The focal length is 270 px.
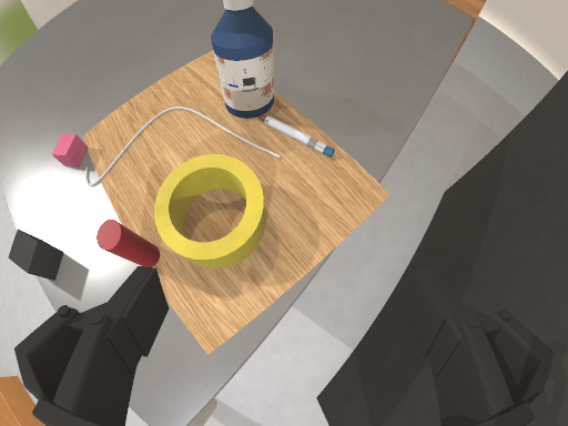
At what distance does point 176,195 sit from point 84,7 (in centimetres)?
97.0

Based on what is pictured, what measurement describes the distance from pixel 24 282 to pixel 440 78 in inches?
81.61

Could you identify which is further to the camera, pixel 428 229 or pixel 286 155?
pixel 428 229

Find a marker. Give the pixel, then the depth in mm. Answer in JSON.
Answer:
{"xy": [297, 135], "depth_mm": 316}

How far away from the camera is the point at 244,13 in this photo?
0.694 feet

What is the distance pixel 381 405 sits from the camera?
1.704ft

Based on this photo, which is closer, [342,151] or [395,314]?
[342,151]

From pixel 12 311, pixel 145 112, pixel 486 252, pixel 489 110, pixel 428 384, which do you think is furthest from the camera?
pixel 489 110

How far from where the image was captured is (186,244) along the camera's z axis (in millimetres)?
227

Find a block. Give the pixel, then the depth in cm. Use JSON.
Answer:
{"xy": [36, 255], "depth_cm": 21.6}

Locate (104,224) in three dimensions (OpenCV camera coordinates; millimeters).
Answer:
(-154, 10, 195)

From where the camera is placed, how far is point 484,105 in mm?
1580

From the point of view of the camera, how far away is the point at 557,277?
26.7 centimetres

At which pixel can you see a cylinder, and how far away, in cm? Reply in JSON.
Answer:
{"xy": [127, 244], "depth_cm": 20.3}

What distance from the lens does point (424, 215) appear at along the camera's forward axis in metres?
1.236

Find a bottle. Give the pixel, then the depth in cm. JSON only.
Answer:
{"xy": [244, 59], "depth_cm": 24.6}

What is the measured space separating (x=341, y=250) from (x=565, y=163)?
36.98 inches

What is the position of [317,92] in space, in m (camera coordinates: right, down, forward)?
(0.049, -0.174, 0.358)

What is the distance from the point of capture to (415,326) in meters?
0.084

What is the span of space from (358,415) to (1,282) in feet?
6.969

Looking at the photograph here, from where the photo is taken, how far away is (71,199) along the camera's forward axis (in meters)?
0.293
